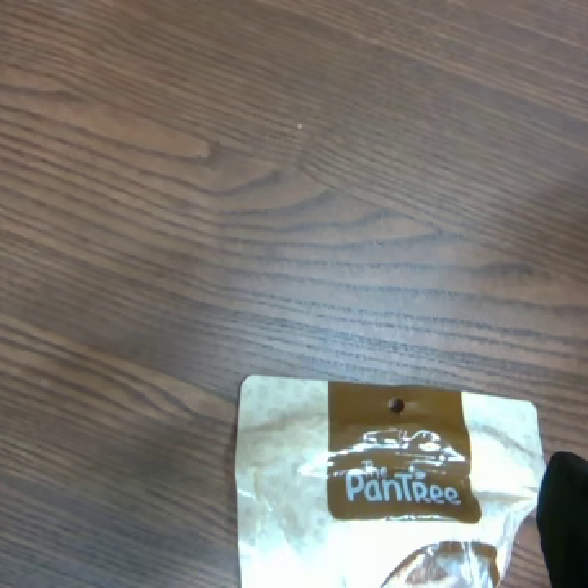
Compared with the fingertips, the brown pouch at column 389, row 474 sits off to the side by 2.6 inches right.
Along the gripper's pointing direction, the brown pouch at column 389, row 474 lies ahead of the fingertips by 4.5 inches.
